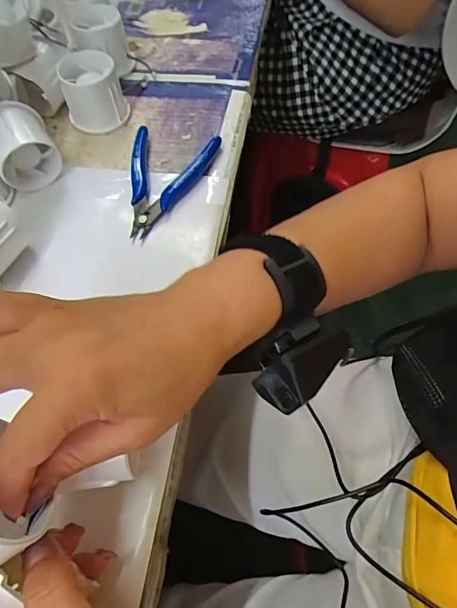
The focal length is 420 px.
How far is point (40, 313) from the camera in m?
0.185

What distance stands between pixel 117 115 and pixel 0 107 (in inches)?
3.97

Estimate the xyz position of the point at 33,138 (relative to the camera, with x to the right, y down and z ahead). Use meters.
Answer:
(-0.162, -0.138, 0.348)

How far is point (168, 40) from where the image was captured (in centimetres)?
47.3

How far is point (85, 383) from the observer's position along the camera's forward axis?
16.6cm

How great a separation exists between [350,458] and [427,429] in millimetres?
77

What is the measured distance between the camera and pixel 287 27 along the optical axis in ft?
2.091

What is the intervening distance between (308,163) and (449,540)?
0.710 metres

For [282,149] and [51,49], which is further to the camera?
[282,149]

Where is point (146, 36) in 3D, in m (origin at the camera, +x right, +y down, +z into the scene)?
(-0.094, -0.310, 0.484)

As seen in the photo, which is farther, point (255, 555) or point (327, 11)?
point (327, 11)

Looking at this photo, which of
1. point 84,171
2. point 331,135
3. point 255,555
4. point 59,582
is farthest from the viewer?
point 331,135

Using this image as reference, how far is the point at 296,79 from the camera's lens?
2.154 ft

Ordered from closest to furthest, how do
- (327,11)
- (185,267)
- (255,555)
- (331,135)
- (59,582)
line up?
1. (59,582)
2. (185,267)
3. (255,555)
4. (327,11)
5. (331,135)

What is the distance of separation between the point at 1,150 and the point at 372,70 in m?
0.552

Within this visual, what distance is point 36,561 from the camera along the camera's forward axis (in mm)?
186

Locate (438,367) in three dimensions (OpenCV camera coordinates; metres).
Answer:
(0.177, 0.054, 0.353)

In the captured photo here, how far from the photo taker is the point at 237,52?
0.454m

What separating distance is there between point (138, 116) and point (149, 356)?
32.1cm

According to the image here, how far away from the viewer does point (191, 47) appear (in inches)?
18.40

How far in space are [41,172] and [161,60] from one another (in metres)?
0.195

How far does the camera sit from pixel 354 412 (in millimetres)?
398

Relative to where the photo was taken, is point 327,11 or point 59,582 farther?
point 327,11
